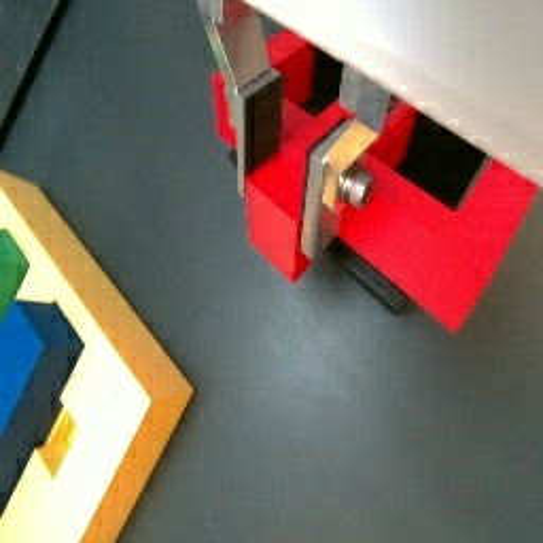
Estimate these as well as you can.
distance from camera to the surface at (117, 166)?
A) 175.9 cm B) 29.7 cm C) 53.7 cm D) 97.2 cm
B
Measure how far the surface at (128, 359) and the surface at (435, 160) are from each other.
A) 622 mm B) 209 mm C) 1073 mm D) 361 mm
B
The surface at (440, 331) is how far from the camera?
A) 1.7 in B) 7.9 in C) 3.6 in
B
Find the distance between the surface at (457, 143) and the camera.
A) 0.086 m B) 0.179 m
B
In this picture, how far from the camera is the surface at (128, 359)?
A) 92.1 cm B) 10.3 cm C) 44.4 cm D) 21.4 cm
D
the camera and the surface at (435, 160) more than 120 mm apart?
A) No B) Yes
B
